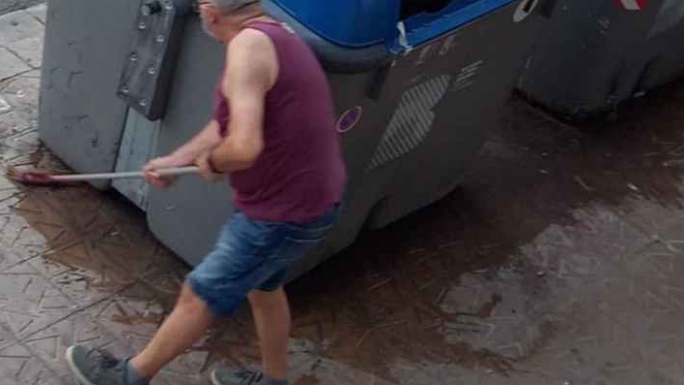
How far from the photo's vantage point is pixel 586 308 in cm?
477

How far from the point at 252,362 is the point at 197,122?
880 mm

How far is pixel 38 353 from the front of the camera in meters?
4.05

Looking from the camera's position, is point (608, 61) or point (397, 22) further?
point (608, 61)

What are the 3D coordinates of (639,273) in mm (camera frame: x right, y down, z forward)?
(1247, 341, 4989)

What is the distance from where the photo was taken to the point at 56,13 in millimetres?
4459

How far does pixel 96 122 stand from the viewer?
14.8 feet

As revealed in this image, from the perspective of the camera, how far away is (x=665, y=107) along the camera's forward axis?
6184mm

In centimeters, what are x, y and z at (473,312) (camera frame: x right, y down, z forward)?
(52, 47, 464)

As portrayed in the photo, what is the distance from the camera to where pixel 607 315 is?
4758 millimetres

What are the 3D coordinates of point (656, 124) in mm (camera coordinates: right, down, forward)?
(1589, -344, 6022)

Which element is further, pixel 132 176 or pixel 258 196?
pixel 132 176

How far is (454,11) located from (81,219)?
1739mm

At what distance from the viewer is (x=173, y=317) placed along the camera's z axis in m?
3.71

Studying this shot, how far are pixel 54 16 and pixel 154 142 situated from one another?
0.67 meters

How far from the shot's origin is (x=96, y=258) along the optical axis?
177 inches

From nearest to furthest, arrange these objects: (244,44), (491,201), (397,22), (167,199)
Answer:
(244,44) → (397,22) → (167,199) → (491,201)

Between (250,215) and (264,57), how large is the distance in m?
0.55

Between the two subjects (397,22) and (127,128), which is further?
(127,128)

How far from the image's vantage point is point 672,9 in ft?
18.8

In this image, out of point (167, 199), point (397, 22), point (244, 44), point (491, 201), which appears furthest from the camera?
point (491, 201)

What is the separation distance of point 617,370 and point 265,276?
1634mm

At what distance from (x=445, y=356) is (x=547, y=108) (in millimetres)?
1936
